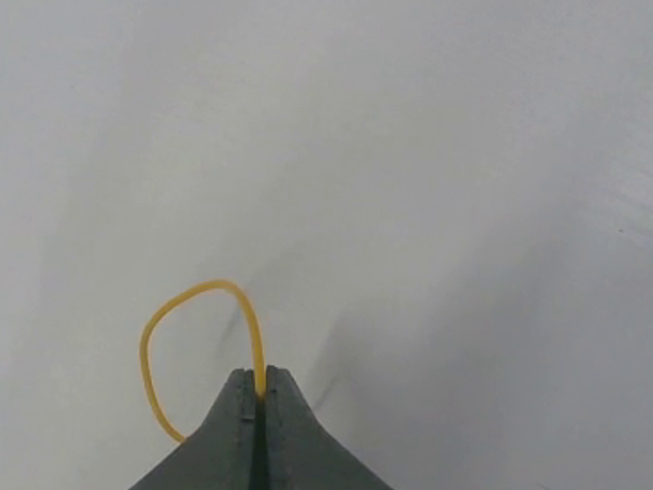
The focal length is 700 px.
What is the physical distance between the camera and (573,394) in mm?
164

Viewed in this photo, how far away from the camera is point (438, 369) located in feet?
0.582

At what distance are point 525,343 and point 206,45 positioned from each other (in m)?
0.127

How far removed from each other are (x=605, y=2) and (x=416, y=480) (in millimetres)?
123

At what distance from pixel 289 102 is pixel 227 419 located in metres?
0.115

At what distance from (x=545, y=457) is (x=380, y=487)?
9.6 cm

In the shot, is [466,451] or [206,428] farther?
[466,451]

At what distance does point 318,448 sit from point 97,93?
17.3 cm

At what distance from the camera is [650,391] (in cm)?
15.8

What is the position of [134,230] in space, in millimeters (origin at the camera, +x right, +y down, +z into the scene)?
(-62, -5, 220)

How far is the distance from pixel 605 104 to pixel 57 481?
0.202 metres

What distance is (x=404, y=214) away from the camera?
7.27 inches

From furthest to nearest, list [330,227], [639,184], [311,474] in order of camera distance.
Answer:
[330,227]
[639,184]
[311,474]

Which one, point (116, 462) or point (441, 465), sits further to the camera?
point (116, 462)

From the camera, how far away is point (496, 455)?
17.0cm

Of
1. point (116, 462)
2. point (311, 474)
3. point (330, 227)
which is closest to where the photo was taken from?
point (311, 474)

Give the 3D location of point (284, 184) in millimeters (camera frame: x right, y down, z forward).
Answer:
(-12, -17, 200)

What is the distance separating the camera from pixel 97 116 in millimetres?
230

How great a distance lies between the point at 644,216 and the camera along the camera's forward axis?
0.531 ft

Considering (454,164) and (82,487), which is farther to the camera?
(82,487)

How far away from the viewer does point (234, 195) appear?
0.206m

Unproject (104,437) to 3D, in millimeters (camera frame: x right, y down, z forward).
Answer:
(-73, 63, 220)

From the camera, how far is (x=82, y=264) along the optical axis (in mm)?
228
